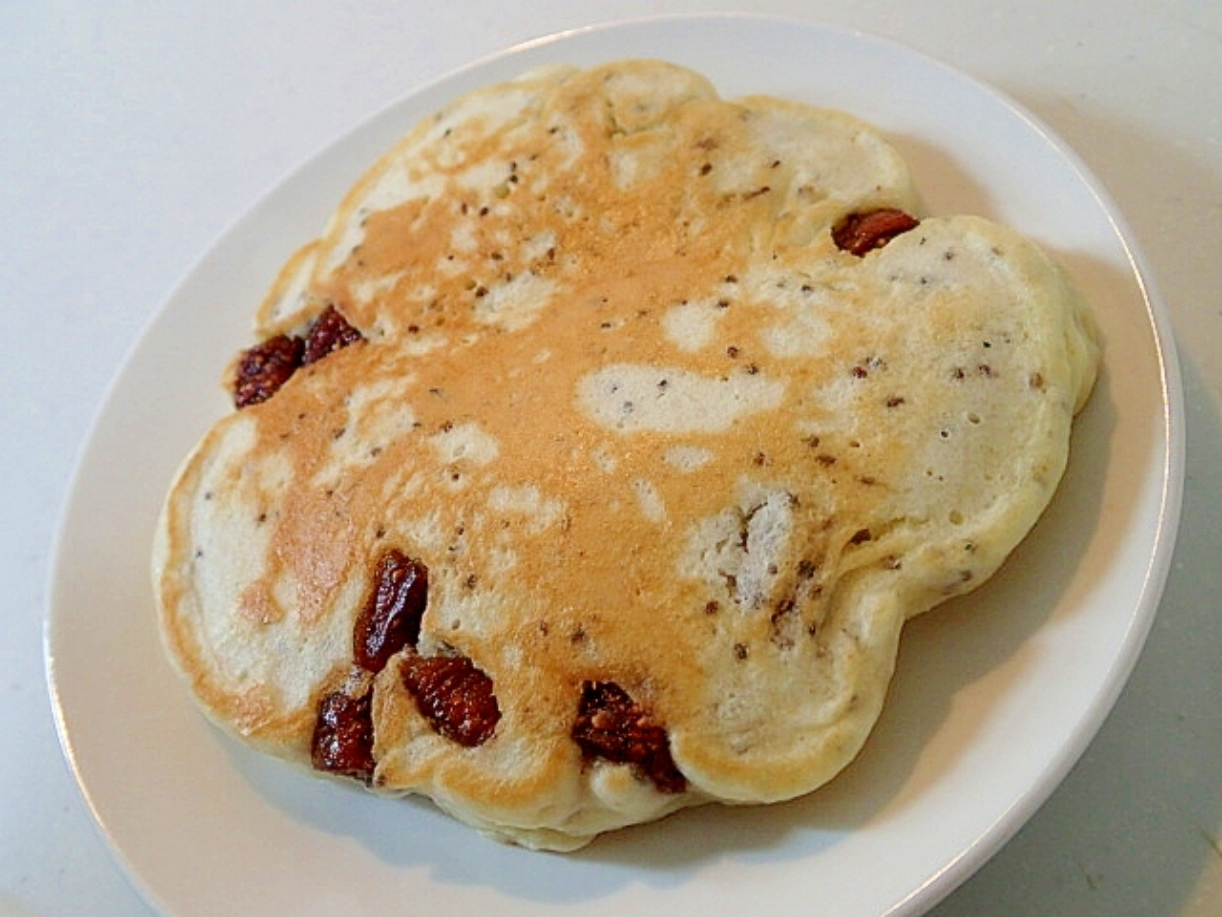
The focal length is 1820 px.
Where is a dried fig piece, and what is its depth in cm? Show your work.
Location: (390, 610)
Edges: (369, 669), (409, 558)
Span in the image = sqrt((409 - 369)^2 + (669 - 558)^2) = 118 px
True span: about 1.9 cm
Depth = focal length * true span / span in the image = 1820 * 1.9 / 118 = 29.3 cm
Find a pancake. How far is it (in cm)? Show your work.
Location: (611, 459)
Edges: (168, 650), (1047, 260)
Span in the image = sqrt((1047 - 168)^2 + (650 - 260)^2) = 962 px
True span: about 15.4 cm
Depth = focal length * true span / span in the image = 1820 * 15.4 / 962 = 29.1 cm
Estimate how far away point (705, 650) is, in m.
0.27
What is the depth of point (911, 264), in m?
0.29
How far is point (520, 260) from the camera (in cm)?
32.2
